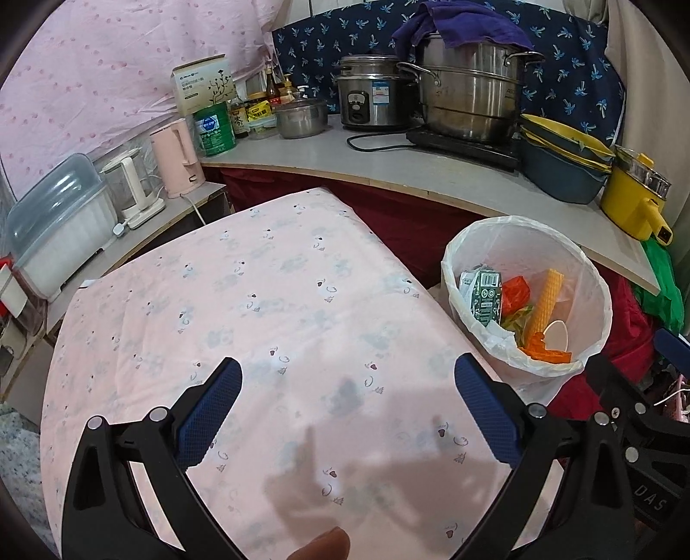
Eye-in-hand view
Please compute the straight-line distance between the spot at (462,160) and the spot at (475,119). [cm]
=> About 10.5 centimetres.
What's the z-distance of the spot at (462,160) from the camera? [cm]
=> About 52.8 centimetres.
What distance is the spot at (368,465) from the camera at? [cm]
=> About 17.1 centimetres.
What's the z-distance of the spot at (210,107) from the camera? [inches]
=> About 26.4 inches.
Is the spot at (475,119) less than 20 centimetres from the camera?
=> Nope.
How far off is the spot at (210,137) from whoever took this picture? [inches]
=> About 28.7 inches.
